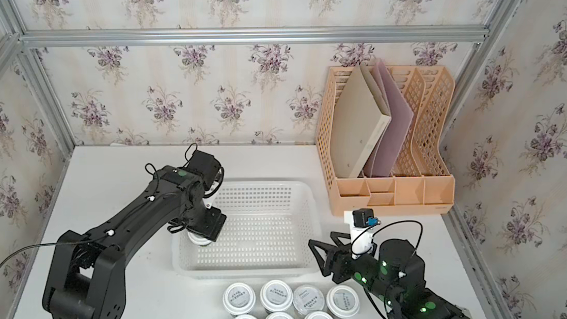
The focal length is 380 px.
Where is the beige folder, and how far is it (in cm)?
(358, 110), 101.3 cm
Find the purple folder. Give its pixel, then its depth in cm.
(381, 163), 106.5 cm
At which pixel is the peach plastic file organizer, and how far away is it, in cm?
(379, 129), 90.1 cm
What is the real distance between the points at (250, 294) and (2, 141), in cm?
70.7
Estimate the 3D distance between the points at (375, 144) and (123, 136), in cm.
78.2
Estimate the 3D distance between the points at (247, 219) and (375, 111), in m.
0.433
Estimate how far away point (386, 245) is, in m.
0.634
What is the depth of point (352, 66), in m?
1.065
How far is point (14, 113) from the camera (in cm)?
95.1
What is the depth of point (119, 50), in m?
1.030
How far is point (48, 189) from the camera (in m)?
1.143
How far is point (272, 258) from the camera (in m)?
0.970
